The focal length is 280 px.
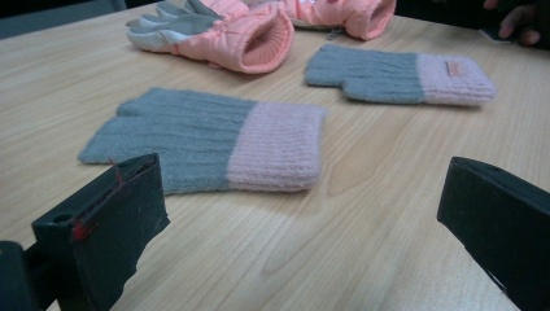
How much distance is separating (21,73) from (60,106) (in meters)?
0.10

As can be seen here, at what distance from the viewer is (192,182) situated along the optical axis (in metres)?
0.16

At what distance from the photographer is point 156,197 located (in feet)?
0.29

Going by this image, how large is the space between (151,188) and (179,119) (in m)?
0.13

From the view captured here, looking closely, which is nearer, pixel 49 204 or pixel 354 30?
pixel 49 204

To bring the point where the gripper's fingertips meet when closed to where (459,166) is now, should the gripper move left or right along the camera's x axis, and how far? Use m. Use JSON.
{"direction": "right", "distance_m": 0.043}

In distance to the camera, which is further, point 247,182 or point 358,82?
point 358,82

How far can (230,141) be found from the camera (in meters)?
0.18

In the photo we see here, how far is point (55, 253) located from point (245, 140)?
13.3 cm

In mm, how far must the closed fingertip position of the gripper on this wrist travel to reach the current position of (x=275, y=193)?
54

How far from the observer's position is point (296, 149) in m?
0.17

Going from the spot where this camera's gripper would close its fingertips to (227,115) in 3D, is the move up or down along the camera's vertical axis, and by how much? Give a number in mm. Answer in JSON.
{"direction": "up", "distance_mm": 36}

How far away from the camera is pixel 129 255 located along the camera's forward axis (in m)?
0.07

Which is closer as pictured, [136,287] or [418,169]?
[136,287]

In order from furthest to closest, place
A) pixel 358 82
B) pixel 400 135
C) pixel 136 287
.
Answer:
pixel 358 82, pixel 400 135, pixel 136 287

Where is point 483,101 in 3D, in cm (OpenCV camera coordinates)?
(16.6, -4.3, 22.3)

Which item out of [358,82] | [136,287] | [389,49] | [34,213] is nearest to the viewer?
[136,287]

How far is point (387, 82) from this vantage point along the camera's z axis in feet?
0.79

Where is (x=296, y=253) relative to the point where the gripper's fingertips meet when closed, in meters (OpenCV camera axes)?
(0.001, 0.040, 0.022)

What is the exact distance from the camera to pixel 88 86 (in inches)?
10.57

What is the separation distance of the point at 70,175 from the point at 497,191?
214 mm

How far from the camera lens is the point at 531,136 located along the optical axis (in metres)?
0.20

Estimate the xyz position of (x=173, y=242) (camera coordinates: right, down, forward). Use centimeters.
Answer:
(-5.1, 4.4, 14.1)

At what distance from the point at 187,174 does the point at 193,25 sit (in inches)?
7.67

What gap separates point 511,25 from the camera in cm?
33.6

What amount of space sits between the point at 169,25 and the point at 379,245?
30.2cm

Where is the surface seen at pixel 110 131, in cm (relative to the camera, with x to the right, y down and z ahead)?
(-11.6, -1.7, 19.8)
